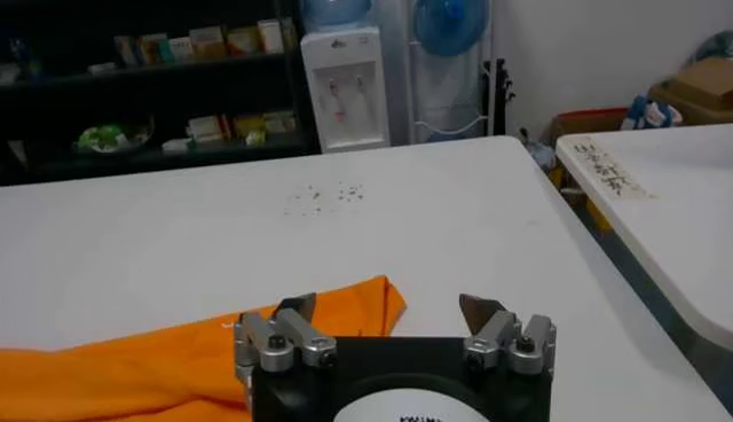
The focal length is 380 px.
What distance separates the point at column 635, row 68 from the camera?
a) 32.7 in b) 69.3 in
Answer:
b
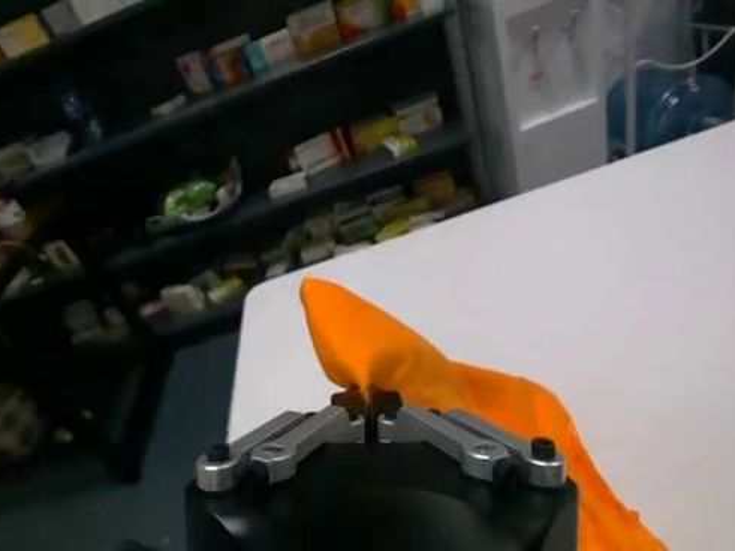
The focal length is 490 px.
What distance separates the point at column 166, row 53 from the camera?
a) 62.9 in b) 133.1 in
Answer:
a
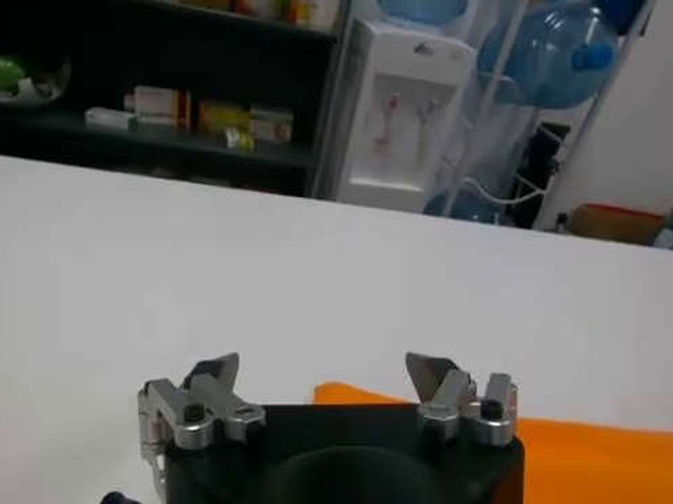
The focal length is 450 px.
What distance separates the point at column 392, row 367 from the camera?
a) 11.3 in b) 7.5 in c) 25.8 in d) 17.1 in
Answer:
a
